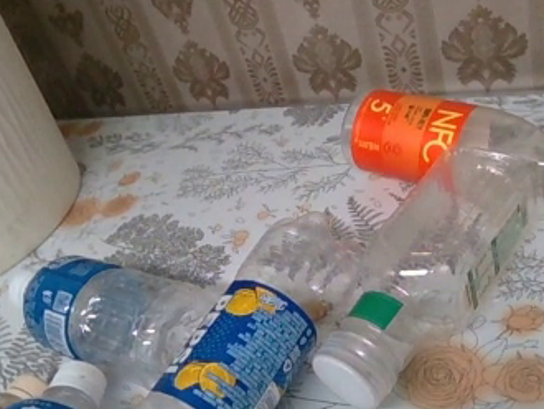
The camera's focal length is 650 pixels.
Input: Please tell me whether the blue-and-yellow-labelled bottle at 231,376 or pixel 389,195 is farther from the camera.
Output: pixel 389,195
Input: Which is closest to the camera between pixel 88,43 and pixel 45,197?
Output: pixel 45,197
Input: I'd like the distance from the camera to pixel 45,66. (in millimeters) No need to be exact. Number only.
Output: 759
